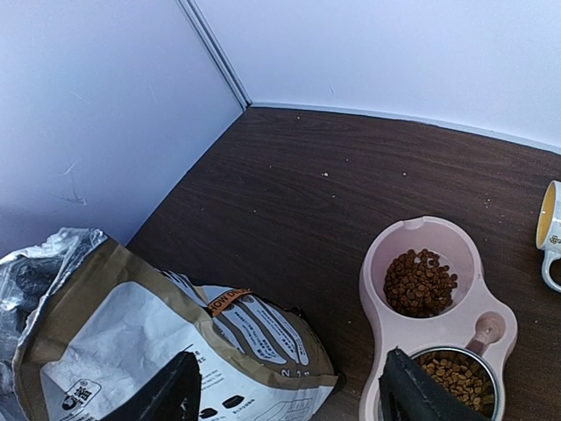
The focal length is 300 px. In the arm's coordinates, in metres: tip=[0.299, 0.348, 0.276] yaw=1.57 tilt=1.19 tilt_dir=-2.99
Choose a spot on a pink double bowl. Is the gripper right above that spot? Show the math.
Pink double bowl: pixel (478, 326)
Going straight down, the gripper lands at: (370, 403)
Offset right in the image ≈ 0.121 m
Offset up in the image ≈ 0.052 m
Image right, in the arm's axes = (cos(yaw), sin(yaw)) = (cos(1.57), sin(1.57)) = (0.001, 1.000)
Image up, in the arm's axes = (-sin(yaw), cos(yaw)) = (-1.000, 0.001)
Move = offset right × image right + offset up × image up = 0.121 × (0.001, 1.000) + 0.052 × (-1.000, 0.001) = (-0.052, 0.121) m
Goal = tip + move = (0.299, 0.348) + (-0.052, 0.121) = (0.247, 0.469) m
Distance to move = √((-0.052)² + 0.121²) = 0.132 m
Lined up (within 0.02 m)? 0.132 ≥ 0.02, so no
